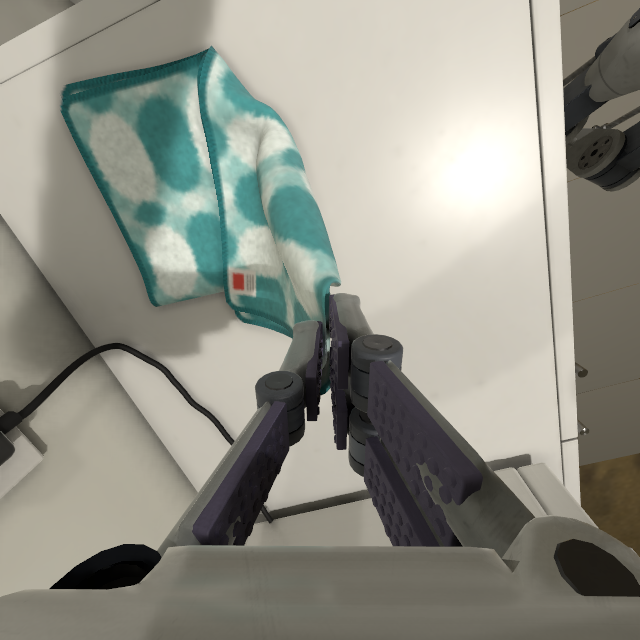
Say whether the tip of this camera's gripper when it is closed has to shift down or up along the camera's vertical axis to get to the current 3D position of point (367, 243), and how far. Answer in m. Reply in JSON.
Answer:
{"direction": "up", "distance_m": 0.080}

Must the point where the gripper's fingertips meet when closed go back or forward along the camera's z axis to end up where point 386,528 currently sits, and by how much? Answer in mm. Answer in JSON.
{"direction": "back", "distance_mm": 50}

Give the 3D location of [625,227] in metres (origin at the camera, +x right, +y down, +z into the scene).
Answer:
(1.070, -0.324, 1.059)

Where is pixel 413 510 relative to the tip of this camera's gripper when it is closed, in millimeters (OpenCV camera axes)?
(19, 29, -60)

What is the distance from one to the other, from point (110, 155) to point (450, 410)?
386mm

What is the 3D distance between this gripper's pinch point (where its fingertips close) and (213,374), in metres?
0.220

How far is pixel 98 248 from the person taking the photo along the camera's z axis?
266 millimetres

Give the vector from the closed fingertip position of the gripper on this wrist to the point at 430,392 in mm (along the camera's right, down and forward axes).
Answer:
(113, 61, 187)

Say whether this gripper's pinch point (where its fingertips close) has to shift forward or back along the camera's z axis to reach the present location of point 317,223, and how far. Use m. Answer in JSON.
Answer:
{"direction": "forward", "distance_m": 0.035}

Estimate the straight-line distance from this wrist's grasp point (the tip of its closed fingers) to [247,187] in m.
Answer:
0.166

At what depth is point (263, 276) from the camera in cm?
24.5

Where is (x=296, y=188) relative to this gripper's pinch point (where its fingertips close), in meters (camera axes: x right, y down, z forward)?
(-0.016, -0.091, 0.047)

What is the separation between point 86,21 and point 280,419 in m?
0.302

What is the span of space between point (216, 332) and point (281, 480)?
8.12 inches

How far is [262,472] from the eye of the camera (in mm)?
72

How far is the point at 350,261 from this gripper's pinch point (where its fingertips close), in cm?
15.3

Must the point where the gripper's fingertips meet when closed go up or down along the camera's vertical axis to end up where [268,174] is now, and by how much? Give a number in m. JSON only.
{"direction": "up", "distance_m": 0.104}

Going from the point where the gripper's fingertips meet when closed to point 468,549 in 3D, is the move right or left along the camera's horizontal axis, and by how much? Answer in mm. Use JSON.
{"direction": "right", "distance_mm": 16}

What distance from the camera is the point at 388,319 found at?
11.26 inches

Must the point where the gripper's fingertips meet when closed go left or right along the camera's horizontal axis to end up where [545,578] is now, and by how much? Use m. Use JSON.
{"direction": "right", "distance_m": 0.023}
